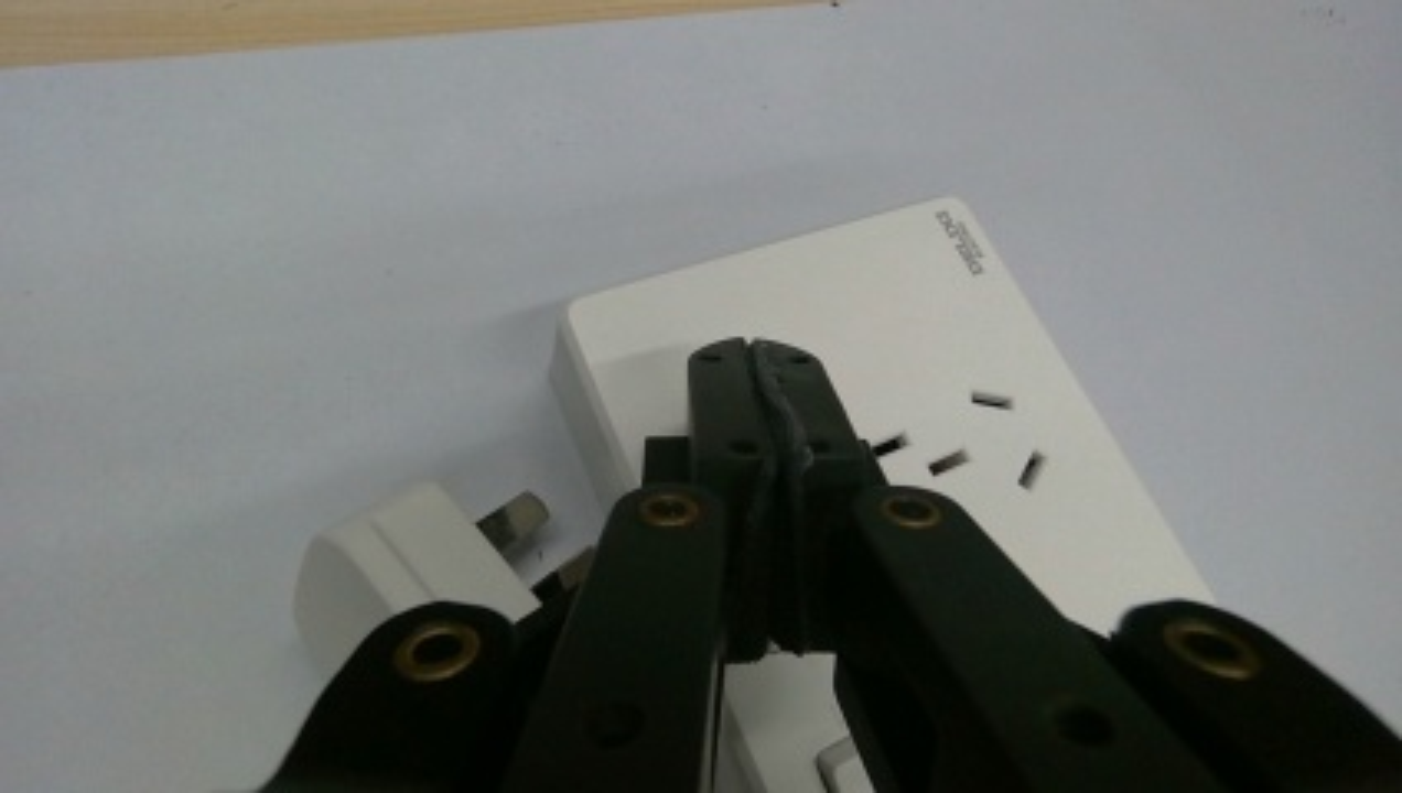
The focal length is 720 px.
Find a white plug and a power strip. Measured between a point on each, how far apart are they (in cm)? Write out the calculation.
White plug: pixel (405, 556), depth ~ 8.6 cm
Power strip: pixel (887, 292), depth ~ 12.8 cm
Offset in the image plane ~ 7.9 cm
Depth offset = 12.8 - 8.6 = 4.2 cm
Distance = sqrt(offset in the image plane**2 + depth offset**2) = sqrt(7.9**2 + 4.2**2) = 8.9 cm
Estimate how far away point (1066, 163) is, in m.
0.187
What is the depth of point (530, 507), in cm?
11.9
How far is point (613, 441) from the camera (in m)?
0.109
